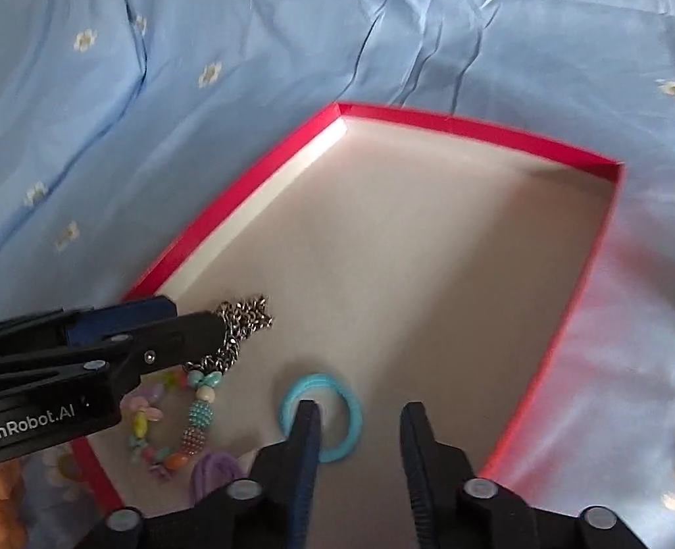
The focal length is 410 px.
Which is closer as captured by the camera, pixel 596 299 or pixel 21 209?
pixel 596 299

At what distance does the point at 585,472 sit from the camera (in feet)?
0.380

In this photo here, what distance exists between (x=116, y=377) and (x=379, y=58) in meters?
0.412

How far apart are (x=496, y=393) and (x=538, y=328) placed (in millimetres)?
36

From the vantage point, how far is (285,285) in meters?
0.225

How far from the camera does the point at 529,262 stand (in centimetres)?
18.5

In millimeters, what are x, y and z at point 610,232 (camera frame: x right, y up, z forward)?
(146, 26, 181)

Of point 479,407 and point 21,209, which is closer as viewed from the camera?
point 479,407

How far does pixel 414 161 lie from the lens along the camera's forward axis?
0.260m

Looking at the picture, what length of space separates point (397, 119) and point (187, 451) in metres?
0.246

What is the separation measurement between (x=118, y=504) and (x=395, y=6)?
508 mm

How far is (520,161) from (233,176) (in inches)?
8.22

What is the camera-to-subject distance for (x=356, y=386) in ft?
0.566

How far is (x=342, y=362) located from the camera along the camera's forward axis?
7.21 inches

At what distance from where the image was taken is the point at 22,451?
78mm

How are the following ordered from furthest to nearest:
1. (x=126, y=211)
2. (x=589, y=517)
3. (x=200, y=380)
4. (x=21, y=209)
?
(x=21, y=209) → (x=126, y=211) → (x=200, y=380) → (x=589, y=517)

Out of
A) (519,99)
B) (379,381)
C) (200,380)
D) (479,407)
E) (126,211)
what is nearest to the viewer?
(479,407)

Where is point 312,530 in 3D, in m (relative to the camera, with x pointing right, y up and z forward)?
(-0.011, -0.099, 0.135)

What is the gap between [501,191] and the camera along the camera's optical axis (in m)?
0.220

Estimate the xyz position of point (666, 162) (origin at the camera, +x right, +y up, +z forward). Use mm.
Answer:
(201, 75, 182)

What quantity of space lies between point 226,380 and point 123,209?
0.931 ft

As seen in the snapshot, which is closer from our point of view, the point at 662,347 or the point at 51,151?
the point at 662,347

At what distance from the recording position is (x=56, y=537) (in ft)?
0.460
